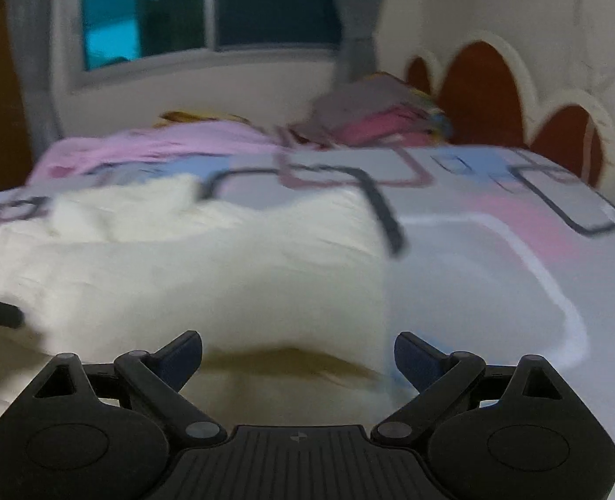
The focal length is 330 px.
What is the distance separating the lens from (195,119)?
1.373m

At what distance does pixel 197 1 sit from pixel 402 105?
1.251 metres

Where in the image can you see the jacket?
(194, 261)

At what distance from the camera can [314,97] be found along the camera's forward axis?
5.683 feet

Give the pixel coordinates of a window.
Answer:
(194, 6)

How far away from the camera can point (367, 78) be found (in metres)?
1.495

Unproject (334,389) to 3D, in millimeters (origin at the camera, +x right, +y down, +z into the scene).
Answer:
(17, 88, 193)

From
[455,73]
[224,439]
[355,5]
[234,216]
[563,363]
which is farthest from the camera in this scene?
[355,5]

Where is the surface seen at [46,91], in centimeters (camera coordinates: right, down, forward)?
(-145.9, -90.7, 123.2)

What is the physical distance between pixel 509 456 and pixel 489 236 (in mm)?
378

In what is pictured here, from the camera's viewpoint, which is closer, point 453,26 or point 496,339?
point 496,339

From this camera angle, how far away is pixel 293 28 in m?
1.529

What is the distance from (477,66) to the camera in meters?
1.079

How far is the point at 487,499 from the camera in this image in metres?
0.034

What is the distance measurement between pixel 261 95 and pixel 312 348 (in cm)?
174.0

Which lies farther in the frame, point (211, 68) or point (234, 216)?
point (211, 68)

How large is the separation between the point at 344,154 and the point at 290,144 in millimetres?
949

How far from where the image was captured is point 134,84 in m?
1.455

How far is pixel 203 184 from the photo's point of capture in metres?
0.466
